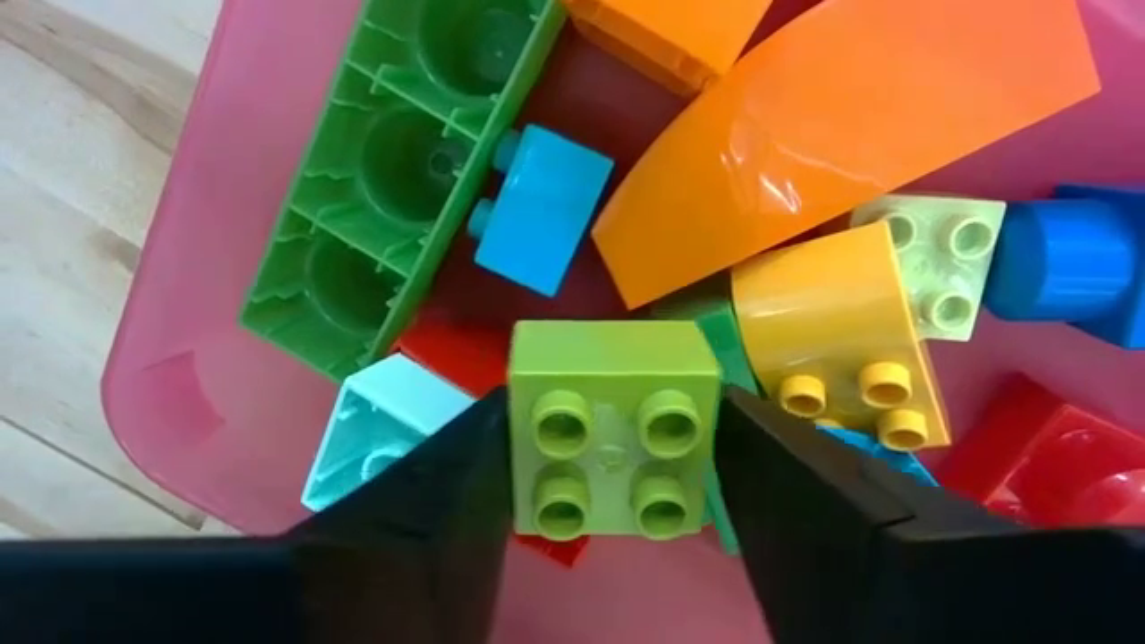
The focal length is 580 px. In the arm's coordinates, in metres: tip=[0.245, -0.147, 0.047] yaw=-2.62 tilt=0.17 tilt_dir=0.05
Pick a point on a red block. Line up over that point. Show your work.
Red block: pixel (1047, 464)
Going straight down, the gripper lands at: (624, 419)
Error right in the picture ≈ 0.099 m
Error up in the picture ≈ -0.022 m
Picture right, in the arm's axes = (cos(yaw), sin(yaw)) = (cos(-2.62), sin(-2.62)) = (-0.867, -0.498)
Picture up, in the arm's axes = (-sin(yaw), cos(yaw)) = (0.498, -0.867)
Move = error right × picture right + error up × picture up = 0.099 × (-0.867, -0.498) + (-0.022) × (0.498, -0.867) = (-0.097, -0.030) m
Target = tip + move = (0.245, -0.147) + (-0.097, -0.030) = (0.148, -0.177) m
Distance to move = √((-0.097)² + (-0.030)²) = 0.102 m
Lined up to begin with (within 0.02 m)? 0.102 ≥ 0.02, so no
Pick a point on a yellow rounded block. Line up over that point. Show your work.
Yellow rounded block: pixel (836, 351)
Going straight down, the gripper lands at: (624, 419)
Error right in the picture ≈ 0.042 m
Error up in the picture ≈ 0.009 m
Picture right, in the arm's axes = (cos(yaw), sin(yaw)) = (cos(-2.62), sin(-2.62)) = (-0.867, -0.498)
Picture up, in the arm's axes = (-sin(yaw), cos(yaw)) = (0.498, -0.867)
Move = error right × picture right + error up × picture up = 0.042 × (-0.867, -0.498) + 0.009 × (0.498, -0.867) = (-0.032, -0.029) m
Target = tip + move = (0.245, -0.147) + (-0.032, -0.029) = (0.213, -0.176) m
Distance to move = √((-0.032)² + (-0.029)²) = 0.043 m
Lined up to begin with (within 0.02 m)? 0.043 ≥ 0.02, so no
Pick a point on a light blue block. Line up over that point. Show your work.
Light blue block: pixel (530, 226)
Going straight down, the gripper lands at: (624, 419)
Error right in the picture ≈ -0.021 m
Error up in the picture ≈ 0.033 m
Picture right, in the arm's axes = (cos(yaw), sin(yaw)) = (cos(-2.62), sin(-2.62)) = (-0.867, -0.498)
Picture up, in the arm's axes = (-sin(yaw), cos(yaw)) = (0.498, -0.867)
Move = error right × picture right + error up × picture up = -0.021 × (-0.867, -0.498) + 0.033 × (0.498, -0.867) = (0.035, -0.018) m
Target = tip + move = (0.245, -0.147) + (0.035, -0.018) = (0.280, -0.165) m
Distance to move = √(0.035² + (-0.018)²) = 0.039 m
Lined up to begin with (within 0.02 m)? 0.039 ≥ 0.02, so no
